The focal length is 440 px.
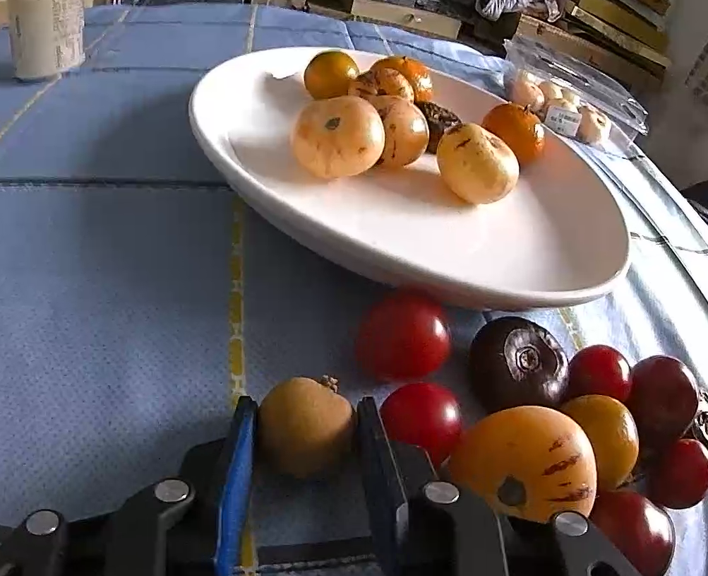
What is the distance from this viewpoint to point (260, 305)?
0.159 meters

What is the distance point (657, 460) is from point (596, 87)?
430 mm

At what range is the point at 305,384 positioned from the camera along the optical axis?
0.117 meters

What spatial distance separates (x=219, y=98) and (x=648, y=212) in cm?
38.6

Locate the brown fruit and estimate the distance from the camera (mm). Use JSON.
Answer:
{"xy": [306, 427], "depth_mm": 108}

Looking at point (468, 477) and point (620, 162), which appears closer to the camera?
point (468, 477)

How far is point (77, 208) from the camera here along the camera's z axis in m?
0.167

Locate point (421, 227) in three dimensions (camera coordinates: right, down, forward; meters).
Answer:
(0.032, -0.029, 0.206)

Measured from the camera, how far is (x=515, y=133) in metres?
0.266

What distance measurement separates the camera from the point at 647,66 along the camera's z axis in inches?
47.12

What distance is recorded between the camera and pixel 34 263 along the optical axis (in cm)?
14.1

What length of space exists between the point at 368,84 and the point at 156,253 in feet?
0.533

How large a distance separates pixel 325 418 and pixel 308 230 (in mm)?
62

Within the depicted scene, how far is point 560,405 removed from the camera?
0.144 metres

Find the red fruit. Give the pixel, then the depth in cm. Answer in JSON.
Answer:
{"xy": [421, 420], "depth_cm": 11.8}

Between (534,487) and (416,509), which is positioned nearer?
(416,509)

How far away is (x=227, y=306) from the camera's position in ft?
0.508

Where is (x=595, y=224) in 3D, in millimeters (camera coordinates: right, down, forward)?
(146, -38, 231)

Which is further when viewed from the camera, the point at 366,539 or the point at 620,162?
the point at 620,162
